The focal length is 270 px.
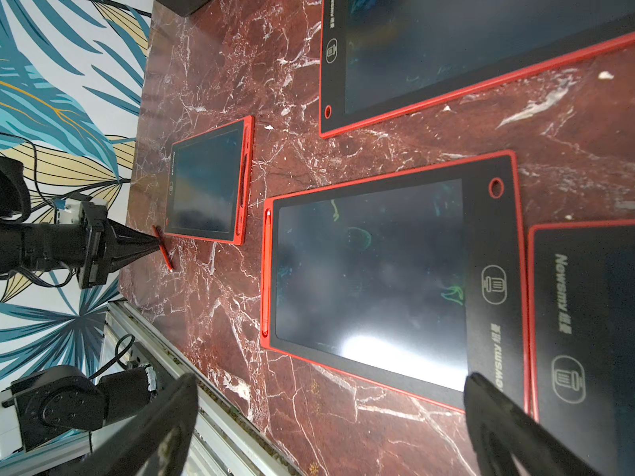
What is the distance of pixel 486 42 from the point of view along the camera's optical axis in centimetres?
16.0

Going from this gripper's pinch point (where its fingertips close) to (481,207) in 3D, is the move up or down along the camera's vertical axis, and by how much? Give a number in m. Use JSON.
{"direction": "up", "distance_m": 0.067}

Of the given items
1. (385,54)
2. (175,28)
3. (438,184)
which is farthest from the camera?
(175,28)

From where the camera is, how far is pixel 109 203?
629 millimetres

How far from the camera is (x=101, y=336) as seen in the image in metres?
0.651

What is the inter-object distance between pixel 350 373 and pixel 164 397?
0.513ft

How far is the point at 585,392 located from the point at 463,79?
0.173 m

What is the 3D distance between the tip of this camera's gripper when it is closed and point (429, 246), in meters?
0.115

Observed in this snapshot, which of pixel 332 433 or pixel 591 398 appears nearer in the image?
pixel 591 398

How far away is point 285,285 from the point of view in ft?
0.859

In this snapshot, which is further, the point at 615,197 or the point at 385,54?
the point at 385,54

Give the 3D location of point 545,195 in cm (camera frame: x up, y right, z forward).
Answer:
(2.1, 12.4, 14.0)

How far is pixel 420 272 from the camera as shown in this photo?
7.00 inches

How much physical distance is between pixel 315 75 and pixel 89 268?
14.83 inches

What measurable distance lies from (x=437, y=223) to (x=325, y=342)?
0.128 meters

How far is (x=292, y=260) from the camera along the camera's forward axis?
10.15 inches

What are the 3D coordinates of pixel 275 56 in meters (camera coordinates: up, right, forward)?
(0.189, -0.047, 0.300)

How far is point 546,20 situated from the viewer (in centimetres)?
14.1

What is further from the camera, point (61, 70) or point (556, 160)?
point (61, 70)

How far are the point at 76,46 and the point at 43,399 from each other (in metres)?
0.611

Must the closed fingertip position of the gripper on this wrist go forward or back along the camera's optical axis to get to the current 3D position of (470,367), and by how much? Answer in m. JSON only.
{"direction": "forward", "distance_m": 0.060}

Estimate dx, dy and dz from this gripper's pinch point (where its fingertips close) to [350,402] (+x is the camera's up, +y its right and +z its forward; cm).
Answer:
(-7.2, 2.2, 11.6)

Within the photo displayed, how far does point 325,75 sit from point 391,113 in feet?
0.277

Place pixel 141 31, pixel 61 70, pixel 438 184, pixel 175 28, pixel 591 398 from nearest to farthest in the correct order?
pixel 591 398 → pixel 438 184 → pixel 175 28 → pixel 61 70 → pixel 141 31

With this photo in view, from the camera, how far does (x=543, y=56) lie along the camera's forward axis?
0.462 ft

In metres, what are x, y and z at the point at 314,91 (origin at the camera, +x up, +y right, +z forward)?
(0.132, -0.002, 0.257)

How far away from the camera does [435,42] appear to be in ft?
0.590
